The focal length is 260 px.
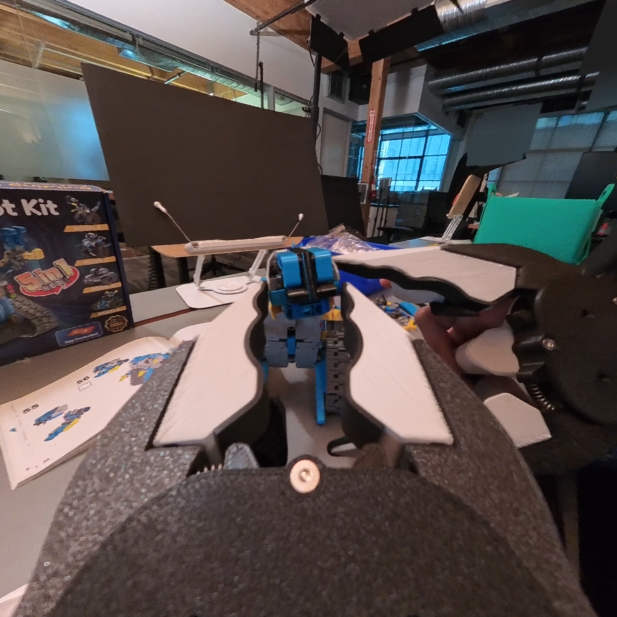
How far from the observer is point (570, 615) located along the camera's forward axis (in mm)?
39

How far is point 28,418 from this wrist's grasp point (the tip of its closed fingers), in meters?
0.340

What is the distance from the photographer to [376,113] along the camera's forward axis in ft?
13.212

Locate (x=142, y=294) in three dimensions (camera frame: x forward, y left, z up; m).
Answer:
(0.598, 0.383, 0.032)

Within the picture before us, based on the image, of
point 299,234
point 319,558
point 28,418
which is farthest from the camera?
point 299,234

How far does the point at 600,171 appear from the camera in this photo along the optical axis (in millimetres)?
4576

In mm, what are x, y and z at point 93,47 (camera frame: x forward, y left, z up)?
(2910, 2415, 2935)

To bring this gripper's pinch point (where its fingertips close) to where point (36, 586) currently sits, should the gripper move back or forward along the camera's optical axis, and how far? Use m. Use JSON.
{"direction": "back", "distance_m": 0.111}

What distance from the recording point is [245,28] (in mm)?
3471

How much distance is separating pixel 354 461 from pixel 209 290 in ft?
1.692

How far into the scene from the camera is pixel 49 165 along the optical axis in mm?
2710

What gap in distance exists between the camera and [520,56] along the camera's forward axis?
393.8 cm

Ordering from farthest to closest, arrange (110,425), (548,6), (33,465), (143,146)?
(548,6) > (143,146) > (33,465) > (110,425)

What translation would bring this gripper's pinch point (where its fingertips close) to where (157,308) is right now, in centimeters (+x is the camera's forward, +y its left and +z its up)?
(38.5, 31.4, -1.3)

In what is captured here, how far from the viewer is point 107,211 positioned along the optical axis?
364 mm

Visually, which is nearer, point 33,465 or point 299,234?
point 33,465

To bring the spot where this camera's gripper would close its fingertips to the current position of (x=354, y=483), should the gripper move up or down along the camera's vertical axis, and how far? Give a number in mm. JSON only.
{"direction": "down", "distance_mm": 49}

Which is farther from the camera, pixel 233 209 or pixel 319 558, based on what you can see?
pixel 233 209

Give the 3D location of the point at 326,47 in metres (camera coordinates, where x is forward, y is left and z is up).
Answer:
(0.703, -0.049, 0.708)

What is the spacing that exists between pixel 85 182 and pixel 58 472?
3888mm

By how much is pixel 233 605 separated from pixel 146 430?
4.1 cm

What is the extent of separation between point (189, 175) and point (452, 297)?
511 millimetres

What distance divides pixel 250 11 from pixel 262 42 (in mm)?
345

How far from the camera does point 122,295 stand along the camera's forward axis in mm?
423

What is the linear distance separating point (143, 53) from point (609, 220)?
7502mm

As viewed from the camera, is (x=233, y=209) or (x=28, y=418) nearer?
(x=28, y=418)

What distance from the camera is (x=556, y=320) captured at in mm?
129
